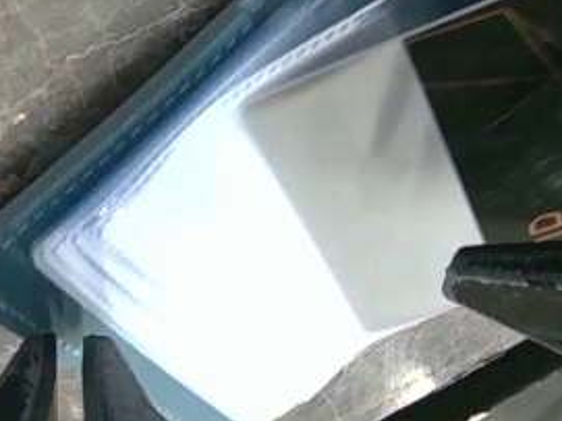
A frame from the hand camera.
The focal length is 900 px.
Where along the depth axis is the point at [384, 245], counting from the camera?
17.0cm

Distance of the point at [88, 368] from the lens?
12.3cm

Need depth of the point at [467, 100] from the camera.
14.7cm

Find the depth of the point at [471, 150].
15.5cm

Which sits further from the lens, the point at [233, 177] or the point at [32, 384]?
the point at [233, 177]

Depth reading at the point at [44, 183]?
12.9cm

